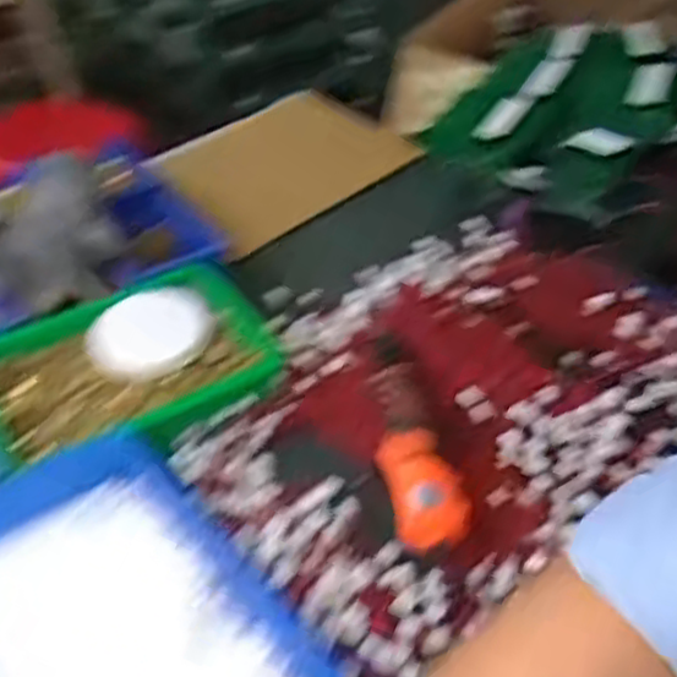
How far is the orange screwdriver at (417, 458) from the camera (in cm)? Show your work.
Edges: (379, 336), (442, 549)
True size parallel to the image plane ≈ 18.5 cm
Size in the image = sqrt((442 - 379)^2 + (549 - 336)^2) = 222 px
Focal length ≈ 880 px
Depth = focal length * true size / size in the image = 880 * 18.5 / 222 = 73.3 cm
